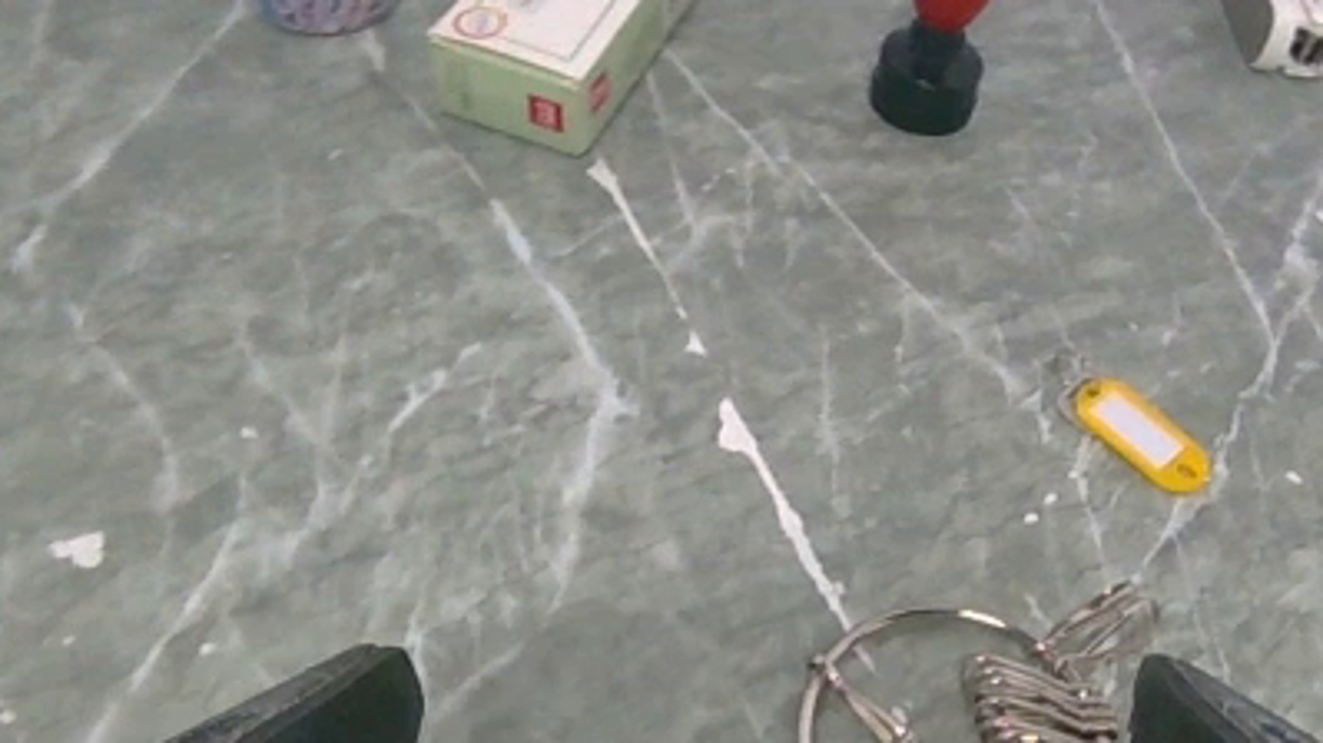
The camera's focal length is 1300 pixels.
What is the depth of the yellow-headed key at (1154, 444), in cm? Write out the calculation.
Real span ≈ 5.2 cm
Endpoints: (1078, 385), (1206, 485)
Span in pixels = sqrt((1206 - 1078)^2 + (485 - 385)^2) = 162 px
Distance = focal length * real span / span in pixels = 1300 * 5.2 / 162 = 41.7 cm
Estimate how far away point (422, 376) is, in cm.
38.4
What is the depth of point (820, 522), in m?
0.376
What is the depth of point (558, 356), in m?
0.397
